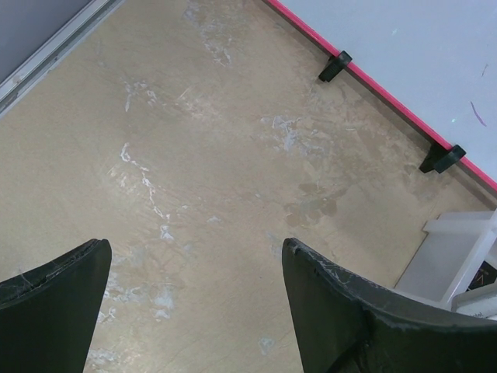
The camera sees the white bin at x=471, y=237 at a depth of 30 centimetres.
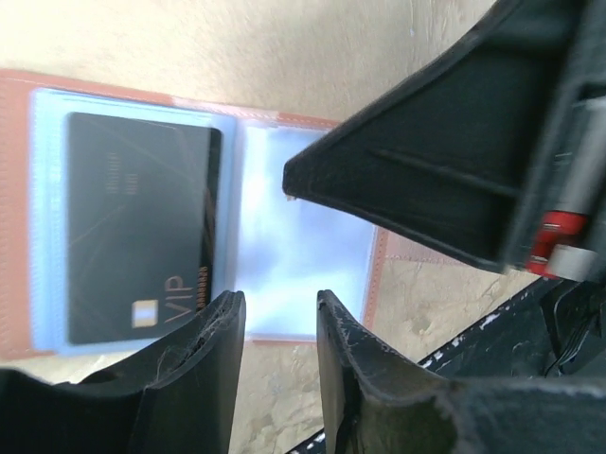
The camera sees the black card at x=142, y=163 at a depth of 16 centimetres.
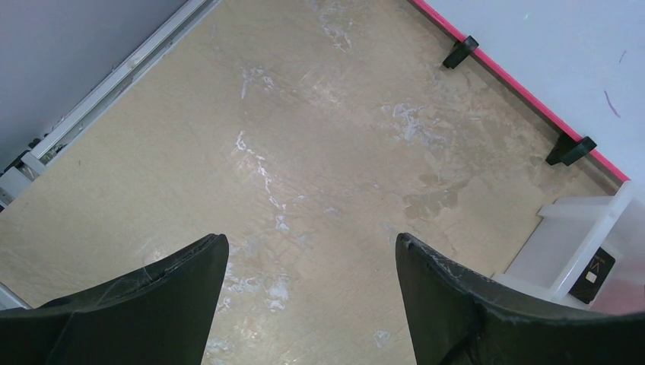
The camera sees the white bin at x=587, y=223 at a depth of 28 centimetres.
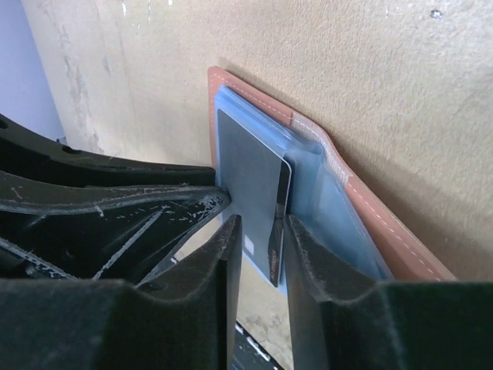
The camera sees the dark grey card at a depth of 16 centimetres.
